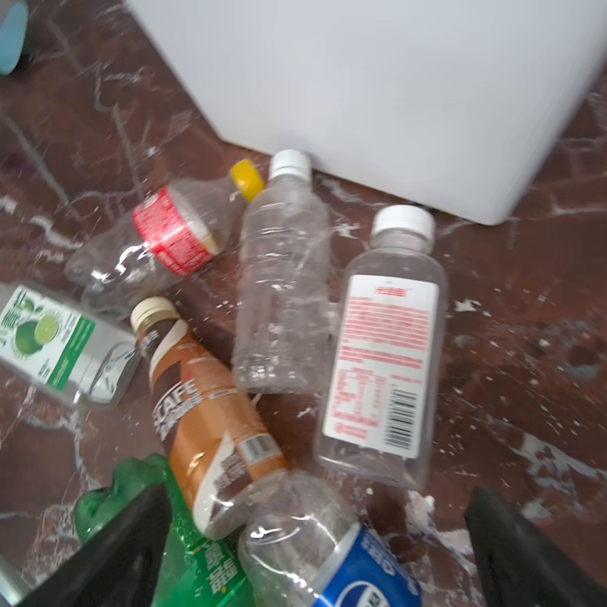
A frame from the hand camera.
**where is the red-printed label @ <163, 228> relative to the white cap @ <402, 216> in camera left/right, up/down, forward/back terms? In centimeters, please. Count right and up and forward as positive. Answer in JSON.**
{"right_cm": -16.5, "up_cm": -0.3, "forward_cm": 2.3}

**Which horizontal direction in the frame leads the brown bottle to the white cap @ <402, 216>? Answer in JSON.**
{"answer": "right"}

